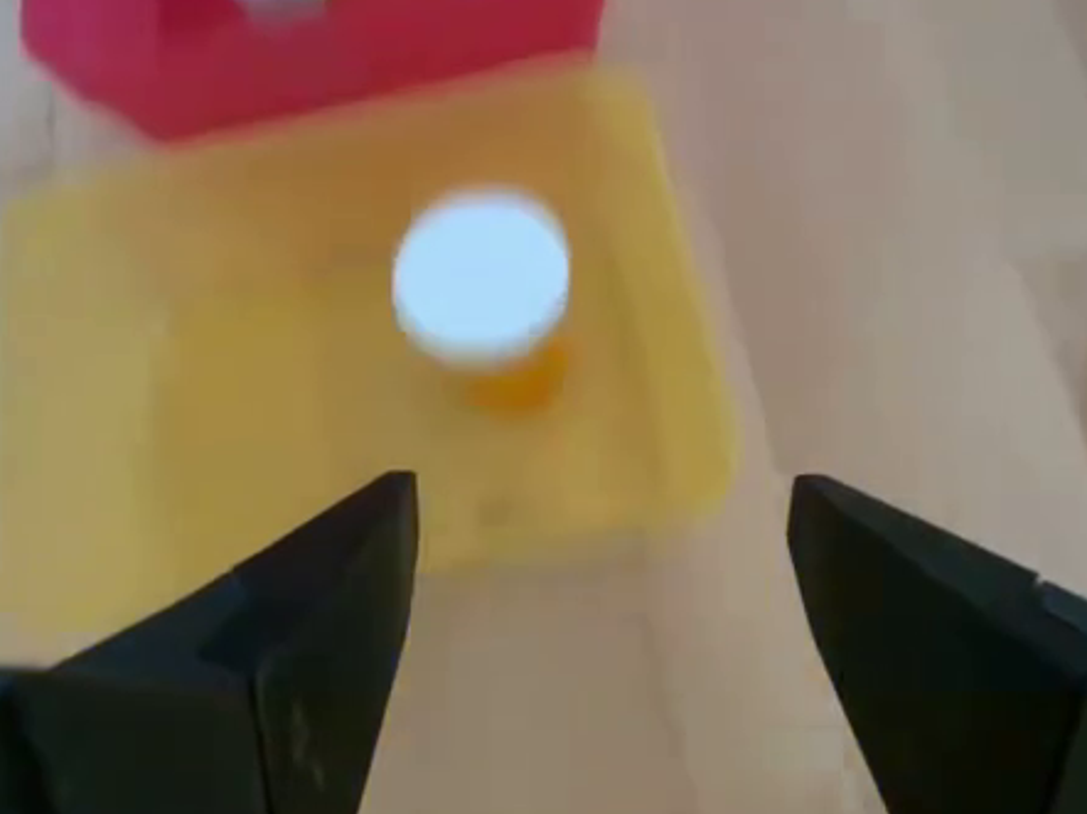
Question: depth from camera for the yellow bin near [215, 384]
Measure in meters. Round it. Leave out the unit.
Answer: 0.27

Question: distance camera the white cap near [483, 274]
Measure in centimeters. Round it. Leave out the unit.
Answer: 20

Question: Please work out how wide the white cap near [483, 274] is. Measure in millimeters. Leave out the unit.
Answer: 44

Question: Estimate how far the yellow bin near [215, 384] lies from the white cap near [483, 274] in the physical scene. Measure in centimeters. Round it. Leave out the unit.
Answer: 12

